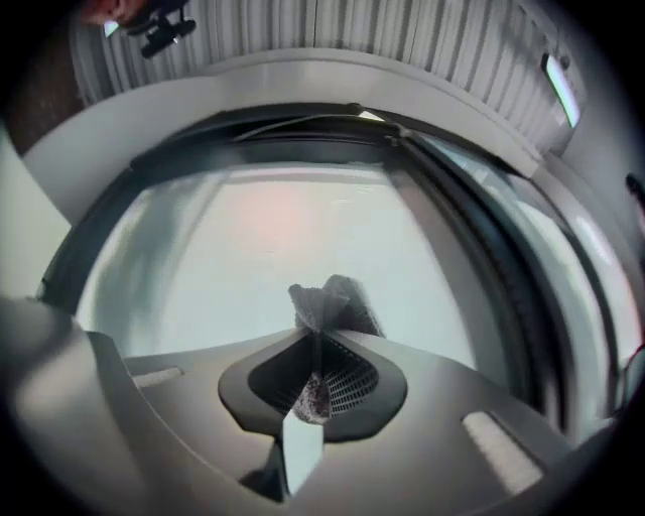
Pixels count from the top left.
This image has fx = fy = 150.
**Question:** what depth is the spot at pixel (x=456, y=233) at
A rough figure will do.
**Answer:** 160 millimetres

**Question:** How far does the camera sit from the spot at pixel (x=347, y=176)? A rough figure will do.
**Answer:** 318 millimetres

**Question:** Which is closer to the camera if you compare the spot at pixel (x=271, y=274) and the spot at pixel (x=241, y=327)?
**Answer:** the spot at pixel (x=241, y=327)

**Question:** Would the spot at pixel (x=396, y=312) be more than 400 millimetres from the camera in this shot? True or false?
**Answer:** false

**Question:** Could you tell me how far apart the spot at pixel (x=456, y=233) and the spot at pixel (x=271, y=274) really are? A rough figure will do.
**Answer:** 248 millimetres

